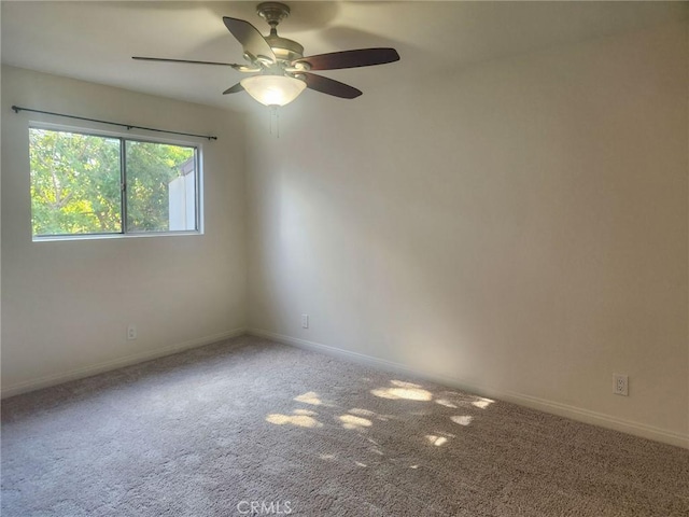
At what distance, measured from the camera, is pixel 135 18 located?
7.70ft

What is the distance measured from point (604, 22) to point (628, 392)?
2115 mm

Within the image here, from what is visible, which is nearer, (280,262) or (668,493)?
(668,493)

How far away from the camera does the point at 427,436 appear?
2.60 m

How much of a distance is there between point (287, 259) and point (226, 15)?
2.42 meters

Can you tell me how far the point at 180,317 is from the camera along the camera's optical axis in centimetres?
423

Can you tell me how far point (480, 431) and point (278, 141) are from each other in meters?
3.15

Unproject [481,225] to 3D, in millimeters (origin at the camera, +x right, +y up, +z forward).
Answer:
(977, 234, 3152)

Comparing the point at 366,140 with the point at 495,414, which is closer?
the point at 495,414

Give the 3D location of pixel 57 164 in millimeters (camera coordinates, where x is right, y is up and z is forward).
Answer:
(-2194, 720, 3385)

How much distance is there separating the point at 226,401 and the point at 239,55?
92.2 inches

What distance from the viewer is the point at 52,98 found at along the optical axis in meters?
3.28

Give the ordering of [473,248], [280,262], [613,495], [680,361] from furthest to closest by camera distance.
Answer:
[280,262]
[473,248]
[680,361]
[613,495]

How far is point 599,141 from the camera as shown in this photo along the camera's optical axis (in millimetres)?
2656

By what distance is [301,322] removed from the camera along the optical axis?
14.2 ft

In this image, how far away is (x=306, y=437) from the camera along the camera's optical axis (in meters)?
2.60

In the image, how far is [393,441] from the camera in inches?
101

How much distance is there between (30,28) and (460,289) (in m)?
3.12

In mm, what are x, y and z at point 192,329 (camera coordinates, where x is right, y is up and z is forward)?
(-1492, -691, 4336)

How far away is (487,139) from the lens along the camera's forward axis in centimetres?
309

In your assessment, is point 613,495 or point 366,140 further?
point 366,140

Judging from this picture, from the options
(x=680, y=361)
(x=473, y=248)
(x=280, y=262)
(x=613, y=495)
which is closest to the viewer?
(x=613, y=495)

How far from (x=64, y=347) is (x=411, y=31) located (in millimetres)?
3359
